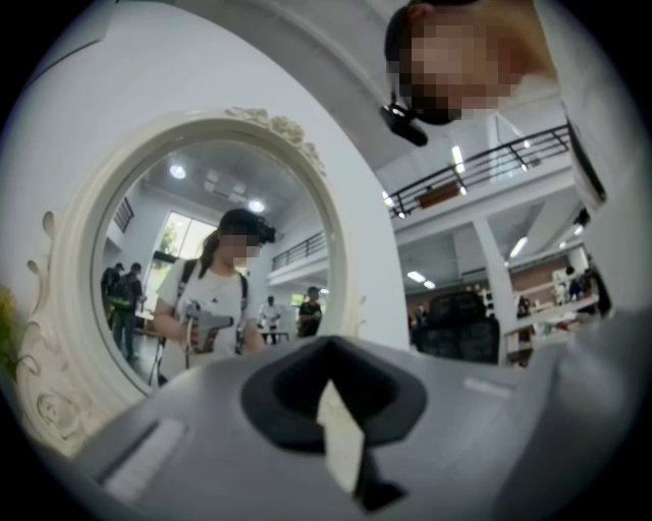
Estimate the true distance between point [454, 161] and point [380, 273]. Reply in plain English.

Looks like 513.8 cm.

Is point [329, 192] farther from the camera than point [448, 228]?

no

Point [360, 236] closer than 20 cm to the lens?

no

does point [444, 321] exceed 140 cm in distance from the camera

no

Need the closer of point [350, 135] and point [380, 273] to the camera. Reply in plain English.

Point [380, 273] is closer.

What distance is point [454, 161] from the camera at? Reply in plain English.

Maybe 313.4 cm.

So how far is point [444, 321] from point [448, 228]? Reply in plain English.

roughly 196.8 cm

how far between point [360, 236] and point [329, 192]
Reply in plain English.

Close to 18.6 cm.

